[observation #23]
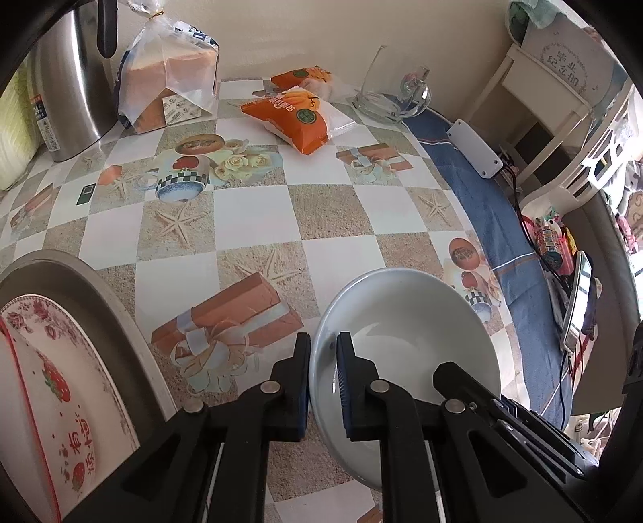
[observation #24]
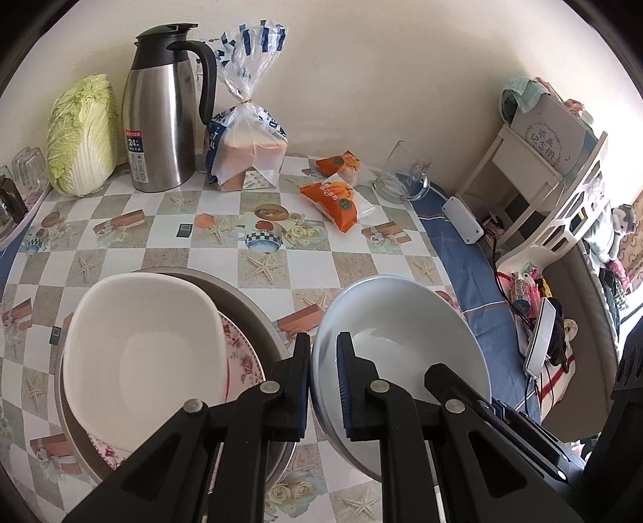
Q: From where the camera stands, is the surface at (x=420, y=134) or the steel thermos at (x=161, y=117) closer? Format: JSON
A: {"answer": "steel thermos at (x=161, y=117)"}
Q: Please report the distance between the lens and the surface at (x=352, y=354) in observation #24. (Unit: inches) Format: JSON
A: {"answer_in": 3.8}
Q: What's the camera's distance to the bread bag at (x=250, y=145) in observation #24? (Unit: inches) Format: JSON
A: {"answer_in": 11.5}
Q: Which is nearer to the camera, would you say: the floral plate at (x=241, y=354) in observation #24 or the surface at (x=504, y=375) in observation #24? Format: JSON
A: {"answer": "floral plate at (x=241, y=354) in observation #24"}
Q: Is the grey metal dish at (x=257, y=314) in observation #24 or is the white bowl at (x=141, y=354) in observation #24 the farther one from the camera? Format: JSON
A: {"answer": "grey metal dish"}
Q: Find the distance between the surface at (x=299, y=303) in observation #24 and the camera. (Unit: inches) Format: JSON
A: {"answer_in": 11.4}
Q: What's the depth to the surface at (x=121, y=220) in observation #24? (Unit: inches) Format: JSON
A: {"answer_in": 10.7}
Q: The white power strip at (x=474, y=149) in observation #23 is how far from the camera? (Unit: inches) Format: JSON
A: {"answer_in": 12.8}
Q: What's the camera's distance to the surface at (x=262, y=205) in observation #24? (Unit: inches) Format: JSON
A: {"answer_in": 14.2}
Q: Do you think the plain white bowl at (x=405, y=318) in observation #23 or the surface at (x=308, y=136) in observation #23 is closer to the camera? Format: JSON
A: {"answer": "plain white bowl at (x=405, y=318) in observation #23"}
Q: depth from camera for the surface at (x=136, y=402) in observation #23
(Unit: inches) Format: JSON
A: {"answer_in": 2.9}
